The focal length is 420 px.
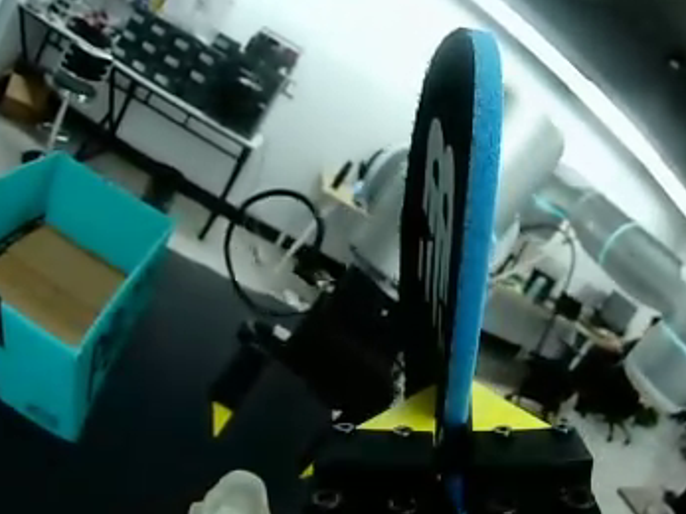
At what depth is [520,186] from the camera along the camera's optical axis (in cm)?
28.6

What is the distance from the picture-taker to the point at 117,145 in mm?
2943

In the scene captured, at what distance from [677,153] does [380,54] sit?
9.562 ft

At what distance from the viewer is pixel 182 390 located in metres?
0.602

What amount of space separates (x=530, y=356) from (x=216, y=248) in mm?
3172

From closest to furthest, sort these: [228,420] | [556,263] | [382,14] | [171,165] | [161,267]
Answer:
1. [228,420]
2. [161,267]
3. [382,14]
4. [171,165]
5. [556,263]

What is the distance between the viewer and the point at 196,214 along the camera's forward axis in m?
3.058

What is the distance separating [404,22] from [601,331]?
3.454 meters

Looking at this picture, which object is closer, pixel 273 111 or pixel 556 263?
pixel 273 111

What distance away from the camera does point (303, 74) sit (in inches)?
112.61

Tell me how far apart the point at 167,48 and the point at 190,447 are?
2.626m

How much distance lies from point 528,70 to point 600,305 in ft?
8.499

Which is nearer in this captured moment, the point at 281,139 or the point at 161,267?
the point at 161,267

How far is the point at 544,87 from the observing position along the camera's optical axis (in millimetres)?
3024

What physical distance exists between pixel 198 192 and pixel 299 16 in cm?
151.0

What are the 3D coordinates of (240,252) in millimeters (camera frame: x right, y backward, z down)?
(-756, -2989, -27)

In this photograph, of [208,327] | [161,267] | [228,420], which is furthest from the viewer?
[161,267]

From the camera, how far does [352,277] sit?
0.316m

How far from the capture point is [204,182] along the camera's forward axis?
123.07 inches

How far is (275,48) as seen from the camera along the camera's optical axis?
2475mm

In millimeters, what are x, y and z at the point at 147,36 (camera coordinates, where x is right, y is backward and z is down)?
(-1414, -2302, -1380)

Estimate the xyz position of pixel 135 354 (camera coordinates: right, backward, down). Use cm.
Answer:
(-34.2, -60.0, 15.5)
